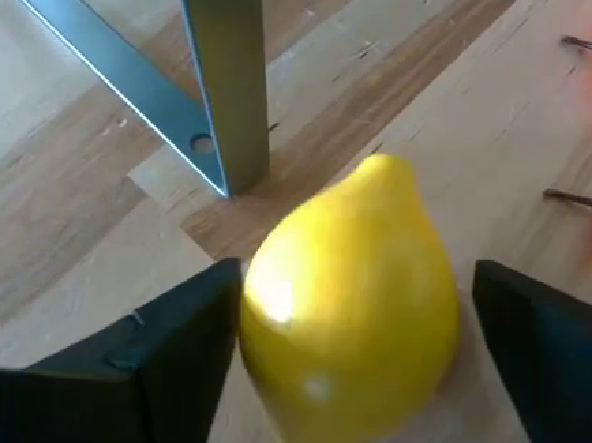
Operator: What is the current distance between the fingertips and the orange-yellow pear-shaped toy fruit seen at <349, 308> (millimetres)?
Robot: It's 29mm.
